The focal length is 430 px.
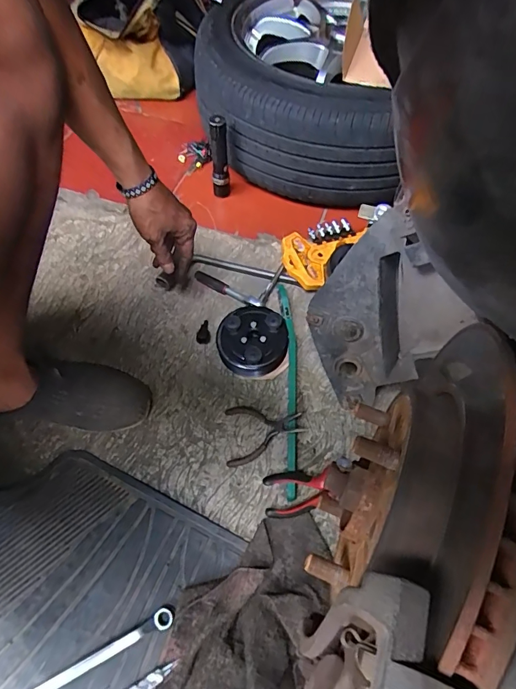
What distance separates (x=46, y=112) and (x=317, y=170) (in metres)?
0.488

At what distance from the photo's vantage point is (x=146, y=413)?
636 millimetres

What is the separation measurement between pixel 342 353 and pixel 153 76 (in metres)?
0.891

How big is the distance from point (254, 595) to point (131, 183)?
529 mm

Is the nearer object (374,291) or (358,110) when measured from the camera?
(374,291)

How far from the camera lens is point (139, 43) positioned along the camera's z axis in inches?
40.14

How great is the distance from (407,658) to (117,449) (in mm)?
537

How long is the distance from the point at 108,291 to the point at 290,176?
396 mm

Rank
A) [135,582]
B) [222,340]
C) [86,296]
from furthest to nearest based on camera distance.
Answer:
[86,296] > [222,340] > [135,582]

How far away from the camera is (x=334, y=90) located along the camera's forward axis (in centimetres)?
71.5

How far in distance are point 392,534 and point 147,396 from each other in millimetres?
498

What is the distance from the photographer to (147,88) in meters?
1.046

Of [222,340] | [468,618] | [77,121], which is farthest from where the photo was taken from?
[222,340]

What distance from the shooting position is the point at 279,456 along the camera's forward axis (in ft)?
2.028

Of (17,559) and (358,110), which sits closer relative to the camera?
(17,559)

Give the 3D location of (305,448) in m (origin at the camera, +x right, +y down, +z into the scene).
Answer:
(0.070, 0.152, 0.627)

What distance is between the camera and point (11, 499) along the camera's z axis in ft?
1.917

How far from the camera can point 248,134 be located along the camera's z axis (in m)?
0.779

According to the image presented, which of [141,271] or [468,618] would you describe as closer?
[468,618]

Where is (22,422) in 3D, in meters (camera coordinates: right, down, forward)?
(-0.350, 0.116, 0.635)

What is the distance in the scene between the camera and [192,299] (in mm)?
756

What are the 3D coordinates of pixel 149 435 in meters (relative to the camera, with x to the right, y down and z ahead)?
(-0.163, 0.136, 0.641)

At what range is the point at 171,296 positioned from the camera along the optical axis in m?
0.758
